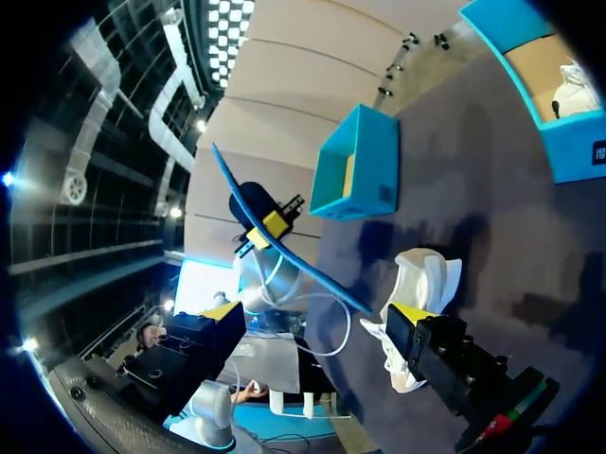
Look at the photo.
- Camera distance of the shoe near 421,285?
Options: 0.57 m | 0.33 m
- 0.33 m
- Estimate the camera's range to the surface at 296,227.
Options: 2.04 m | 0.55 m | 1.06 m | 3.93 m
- 2.04 m
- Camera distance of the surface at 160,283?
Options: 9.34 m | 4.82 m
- 4.82 m
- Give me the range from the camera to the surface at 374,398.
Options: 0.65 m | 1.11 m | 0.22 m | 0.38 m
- 0.38 m
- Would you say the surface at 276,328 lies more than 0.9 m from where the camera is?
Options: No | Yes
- Yes
